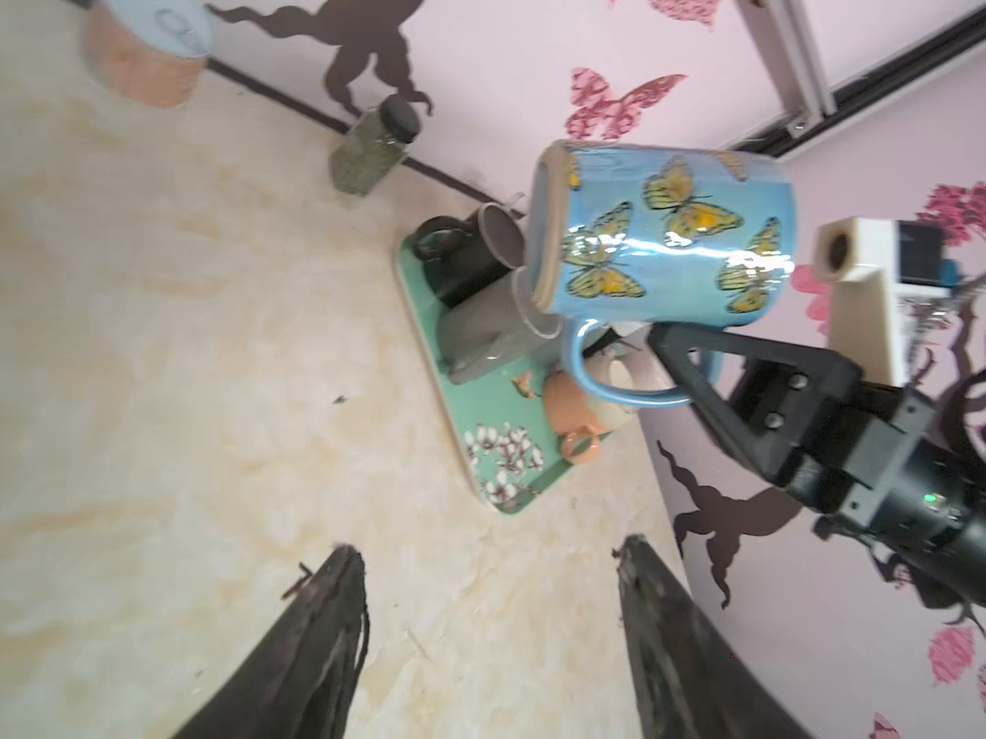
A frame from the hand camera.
In the camera image, is the black mug located at <473, 250> up or down from the mint-green plastic tray located at <504, 437>?
up
Say the mint-green plastic tray located at <504, 437> slides left. Does it end up farther from the gripper? Return a boolean.
false
